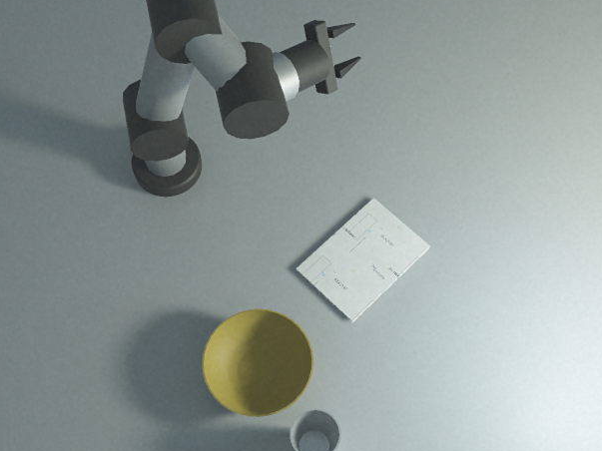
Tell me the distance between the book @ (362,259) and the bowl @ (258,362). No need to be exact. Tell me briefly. roughly 0.3 meters
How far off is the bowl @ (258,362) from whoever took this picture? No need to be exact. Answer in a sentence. I'd say 1.5 meters.
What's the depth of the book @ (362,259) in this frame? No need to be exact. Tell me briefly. Around 1.6 meters.
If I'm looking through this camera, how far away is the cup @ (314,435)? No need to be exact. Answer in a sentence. The camera is 1.4 meters from the cup @ (314,435).
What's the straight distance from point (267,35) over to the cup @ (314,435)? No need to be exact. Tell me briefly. Approximately 0.9 meters.
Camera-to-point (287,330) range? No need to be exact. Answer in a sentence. I'd say 1.5 meters.
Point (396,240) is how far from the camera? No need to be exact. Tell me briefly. 1.6 meters or so.
